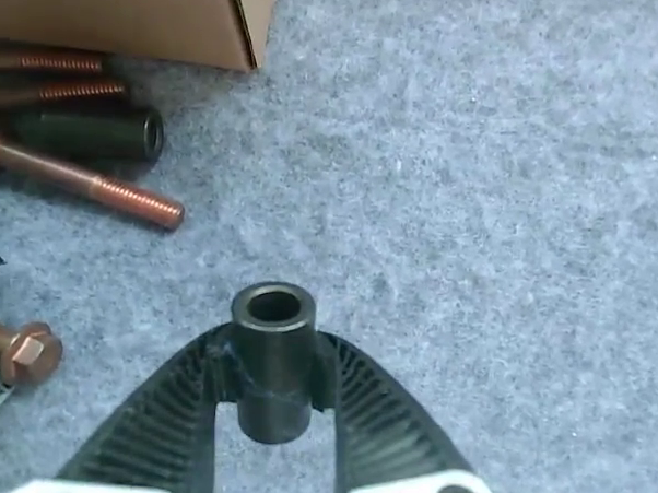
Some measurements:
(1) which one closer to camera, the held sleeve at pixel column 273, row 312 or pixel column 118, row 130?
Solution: The held sleeve at pixel column 273, row 312
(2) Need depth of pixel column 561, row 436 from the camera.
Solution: Approximately 16.0 cm
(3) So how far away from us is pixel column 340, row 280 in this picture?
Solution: Approximately 16.9 cm
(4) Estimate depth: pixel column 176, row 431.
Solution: Approximately 8.9 cm
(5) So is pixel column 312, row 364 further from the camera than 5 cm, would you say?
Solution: Yep
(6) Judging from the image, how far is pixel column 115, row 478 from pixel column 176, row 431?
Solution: Approximately 1.3 cm
